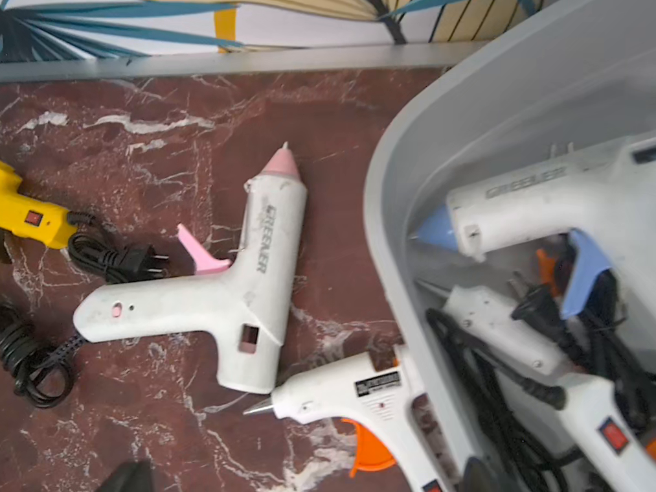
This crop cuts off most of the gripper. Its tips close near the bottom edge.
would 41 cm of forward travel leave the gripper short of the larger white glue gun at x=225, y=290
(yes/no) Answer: no
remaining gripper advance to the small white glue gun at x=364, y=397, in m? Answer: Roughly 0.14 m.
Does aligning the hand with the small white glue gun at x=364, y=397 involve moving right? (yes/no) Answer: yes
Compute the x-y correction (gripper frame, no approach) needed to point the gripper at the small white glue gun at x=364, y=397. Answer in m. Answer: It's 0.04 m right and 0.12 m down in the gripper's frame.
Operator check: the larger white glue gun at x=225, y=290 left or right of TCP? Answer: I'd say left.
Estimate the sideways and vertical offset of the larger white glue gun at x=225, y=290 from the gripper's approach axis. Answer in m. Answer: Move 0.06 m left and 0.08 m down.
